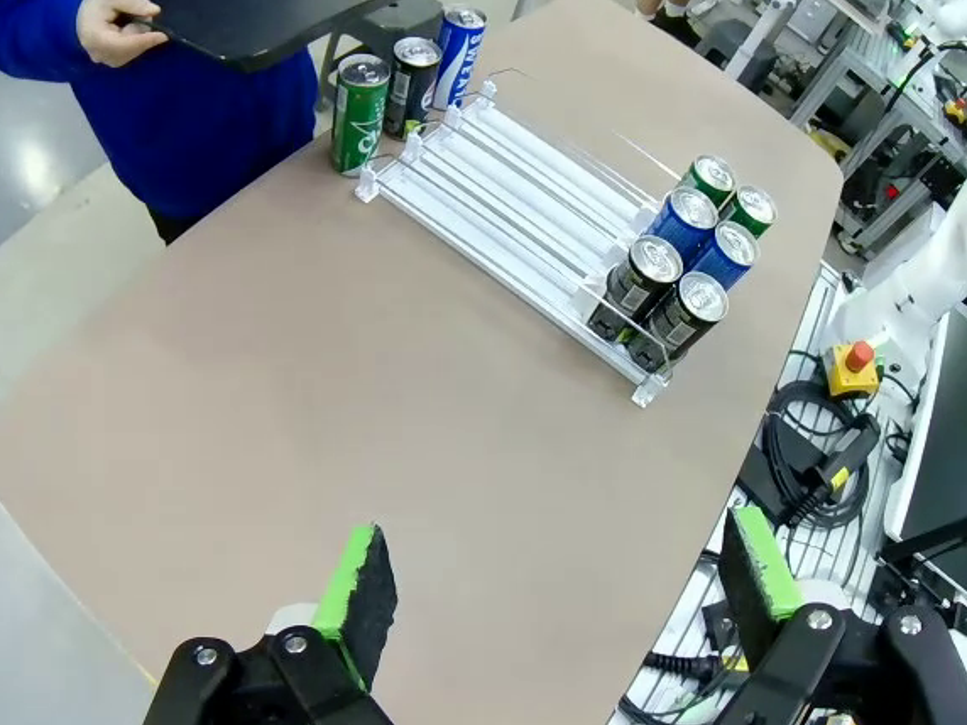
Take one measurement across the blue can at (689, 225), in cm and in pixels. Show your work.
Real span ~ 5.2 cm
Edges: (662, 207), (707, 237)
Apparent span = sqrt((707 - 662)**2 + (237 - 207)**2) = 54 px
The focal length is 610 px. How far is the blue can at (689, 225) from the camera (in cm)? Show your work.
Depth = focal length * real span / apparent span = 610 * 5.2 / 54 = 58.7 cm
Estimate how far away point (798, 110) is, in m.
1.862
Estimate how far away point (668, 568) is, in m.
0.539
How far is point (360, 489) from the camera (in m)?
0.493
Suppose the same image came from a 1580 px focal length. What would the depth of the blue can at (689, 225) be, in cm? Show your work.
Depth = focal length * real span / apparent span = 1580 * 5.2 / 54 = 152.1 cm
